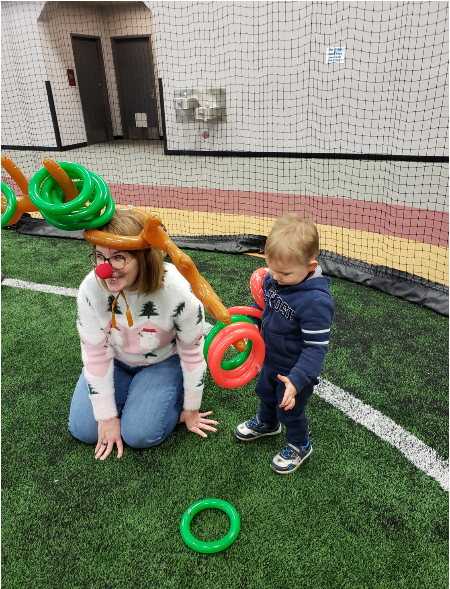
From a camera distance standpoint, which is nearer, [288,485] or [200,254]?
[288,485]

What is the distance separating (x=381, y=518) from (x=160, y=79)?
934 centimetres

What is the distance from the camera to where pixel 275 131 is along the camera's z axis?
8586 mm

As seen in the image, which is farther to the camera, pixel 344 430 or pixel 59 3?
pixel 59 3

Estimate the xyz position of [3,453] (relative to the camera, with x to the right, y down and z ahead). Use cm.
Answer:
(-120, 86, 224)

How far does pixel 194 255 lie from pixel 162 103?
6.06m

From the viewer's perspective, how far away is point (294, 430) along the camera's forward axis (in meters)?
2.05

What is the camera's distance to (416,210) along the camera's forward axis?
20.1 feet

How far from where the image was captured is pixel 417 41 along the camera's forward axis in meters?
7.08

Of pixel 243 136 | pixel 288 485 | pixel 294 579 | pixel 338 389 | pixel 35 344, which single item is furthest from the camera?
pixel 243 136

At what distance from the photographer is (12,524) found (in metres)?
1.89

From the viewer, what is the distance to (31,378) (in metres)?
2.78

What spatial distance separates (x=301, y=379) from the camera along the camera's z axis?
5.46ft

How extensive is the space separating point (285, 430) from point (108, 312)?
1.19 meters

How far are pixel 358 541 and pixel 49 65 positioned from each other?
11.8 metres

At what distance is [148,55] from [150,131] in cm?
215

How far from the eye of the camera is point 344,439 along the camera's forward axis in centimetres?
227

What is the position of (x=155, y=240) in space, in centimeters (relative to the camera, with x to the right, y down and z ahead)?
(-27, -21, 160)

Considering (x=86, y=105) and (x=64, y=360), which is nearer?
(x=64, y=360)

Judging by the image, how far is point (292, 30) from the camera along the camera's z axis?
7758mm

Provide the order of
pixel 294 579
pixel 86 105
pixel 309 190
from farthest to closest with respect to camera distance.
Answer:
1. pixel 86 105
2. pixel 309 190
3. pixel 294 579

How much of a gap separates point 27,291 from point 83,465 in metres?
2.27

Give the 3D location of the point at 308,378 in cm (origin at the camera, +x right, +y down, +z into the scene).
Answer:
(34, 34, 168)
